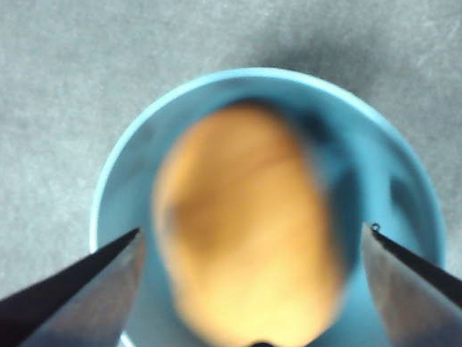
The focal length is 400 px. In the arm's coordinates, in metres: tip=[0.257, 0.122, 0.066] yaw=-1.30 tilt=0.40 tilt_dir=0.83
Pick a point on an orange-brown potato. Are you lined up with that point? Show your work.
Orange-brown potato: pixel (245, 229)
Where the gripper would land: (256, 238)
Error right in the picture ≈ -0.003 m
Error up in the picture ≈ 0.003 m
Picture right, in the arm's axes = (cos(yaw), sin(yaw)) = (cos(-1.30), sin(-1.30)) = (0.267, -0.964)
Picture up, in the arm's axes = (-sin(yaw), cos(yaw)) = (0.964, 0.267)
Move = error right * picture right + error up * picture up = -0.003 * (0.267, -0.964) + 0.003 * (0.964, 0.267) = (0.002, 0.004) m
Target = tip + move = (0.257, 0.122) + (0.002, 0.004) = (0.259, 0.126) m
Length of the move = sqrt(0.002^2 + 0.004^2) = 0.004 m
Lined up (within 0.02 m)? 0.004 < 0.02, so yes
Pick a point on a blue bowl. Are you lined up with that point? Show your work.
Blue bowl: pixel (393, 179)
Where the gripper would land: (256, 238)
Error right in the picture ≈ 0.045 m
Error up in the picture ≈ 0.019 m
Picture right, in the arm's axes = (cos(yaw), sin(yaw)) = (cos(-1.30), sin(-1.30)) = (0.267, -0.964)
Picture up, in the arm's axes = (-sin(yaw), cos(yaw)) = (0.964, 0.267)
Move = error right * picture right + error up * picture up = 0.045 * (0.267, -0.964) + 0.019 * (0.964, 0.267) = (0.030, -0.038) m
Target = tip + move = (0.257, 0.122) + (0.030, -0.038) = (0.287, 0.084) m
Length of the move = sqrt(0.030^2 + (-0.038)^2) = 0.048 m
Lined up (within 0.02 m)? 0.048 >= 0.02, so no
